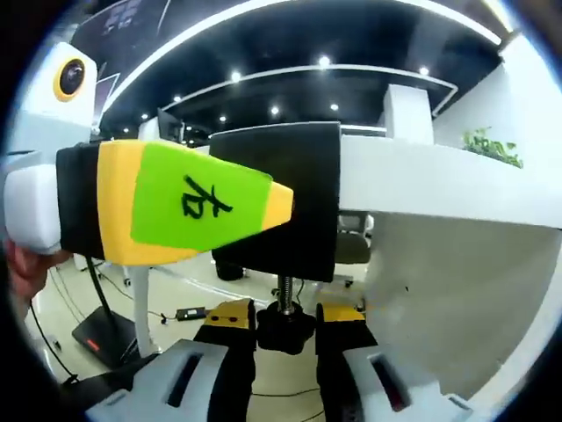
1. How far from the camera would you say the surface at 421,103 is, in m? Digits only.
2.168
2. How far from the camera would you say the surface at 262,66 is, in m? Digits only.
2.455
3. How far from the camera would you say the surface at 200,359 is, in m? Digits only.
0.044
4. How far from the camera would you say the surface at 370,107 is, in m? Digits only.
3.453
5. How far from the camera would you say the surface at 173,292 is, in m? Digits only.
1.043
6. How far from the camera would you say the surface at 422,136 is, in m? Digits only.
2.279
